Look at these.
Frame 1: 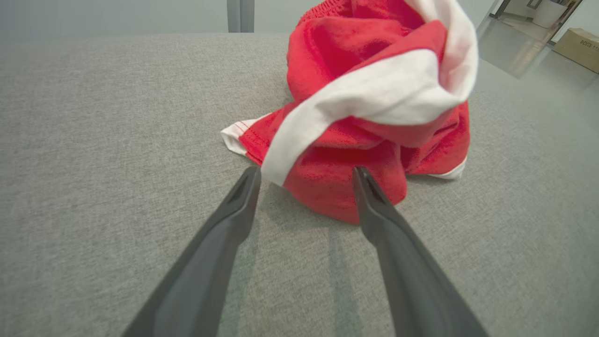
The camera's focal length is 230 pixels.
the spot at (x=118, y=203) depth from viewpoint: 12.3 cm
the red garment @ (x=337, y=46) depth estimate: 12.0 cm
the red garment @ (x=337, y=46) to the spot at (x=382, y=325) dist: 14.3 cm
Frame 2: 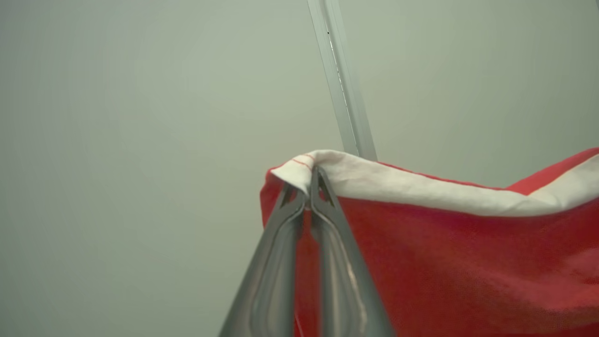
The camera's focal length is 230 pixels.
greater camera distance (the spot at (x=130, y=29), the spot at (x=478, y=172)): the spot at (x=478, y=172)
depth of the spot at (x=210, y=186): 39.6 cm
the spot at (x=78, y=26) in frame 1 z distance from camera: 40.9 cm
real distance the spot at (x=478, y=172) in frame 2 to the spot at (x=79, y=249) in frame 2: 82.0 cm
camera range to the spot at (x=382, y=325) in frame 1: 11.0 cm
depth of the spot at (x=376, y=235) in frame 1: 8.3 cm
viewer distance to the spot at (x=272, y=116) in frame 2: 43.7 cm
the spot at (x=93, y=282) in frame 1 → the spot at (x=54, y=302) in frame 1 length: 1.6 cm
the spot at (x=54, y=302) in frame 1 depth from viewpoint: 8.9 cm
